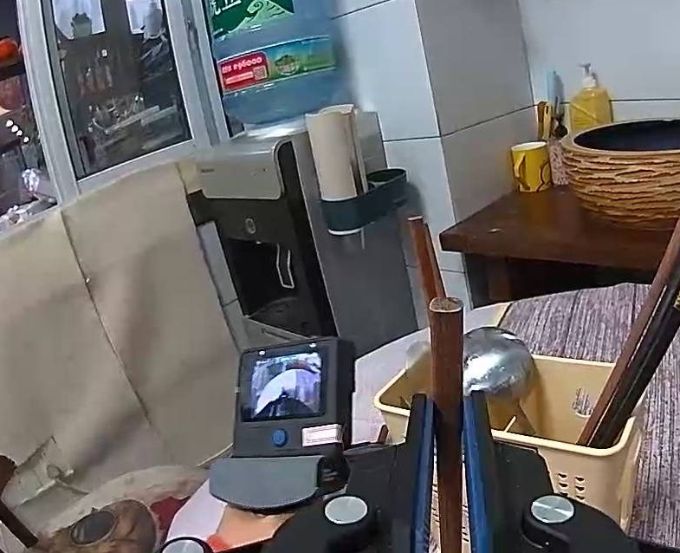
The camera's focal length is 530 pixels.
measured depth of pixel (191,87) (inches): 47
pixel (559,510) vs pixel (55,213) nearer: pixel (559,510)
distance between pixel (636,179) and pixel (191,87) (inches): 39
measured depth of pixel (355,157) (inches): 38
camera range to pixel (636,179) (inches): 29
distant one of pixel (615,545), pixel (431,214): pixel (431,214)
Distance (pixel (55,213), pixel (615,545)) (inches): 45
